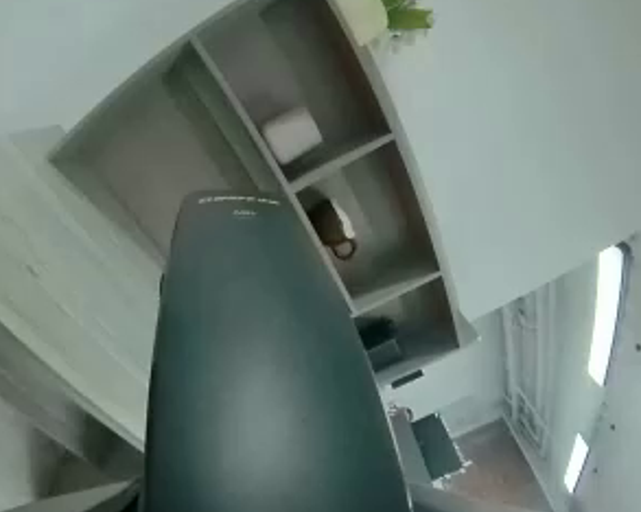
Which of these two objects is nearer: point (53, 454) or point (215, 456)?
point (215, 456)

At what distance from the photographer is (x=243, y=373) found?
3.57 inches

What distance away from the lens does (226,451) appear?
7.4 cm

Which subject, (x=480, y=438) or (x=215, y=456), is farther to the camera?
(x=480, y=438)

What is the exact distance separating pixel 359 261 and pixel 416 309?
24.2 centimetres

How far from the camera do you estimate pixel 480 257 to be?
2.990 ft

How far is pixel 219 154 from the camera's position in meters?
0.685

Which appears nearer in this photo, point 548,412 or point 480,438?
point 548,412

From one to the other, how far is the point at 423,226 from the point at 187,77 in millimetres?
561

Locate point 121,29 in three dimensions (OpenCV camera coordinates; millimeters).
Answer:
(-385, -494, 565)

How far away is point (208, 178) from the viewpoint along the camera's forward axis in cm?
70.1

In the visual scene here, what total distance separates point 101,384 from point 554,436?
5454 millimetres

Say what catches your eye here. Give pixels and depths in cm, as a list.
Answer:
- handset (270, 482): 7.1 cm

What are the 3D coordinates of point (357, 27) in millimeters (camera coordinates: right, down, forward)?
(74, -396, 540)

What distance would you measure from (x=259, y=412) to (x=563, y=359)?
4.292 meters

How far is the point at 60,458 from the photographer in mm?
731

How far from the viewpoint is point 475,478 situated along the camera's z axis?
14.387ft

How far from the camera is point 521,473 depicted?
13.786 ft
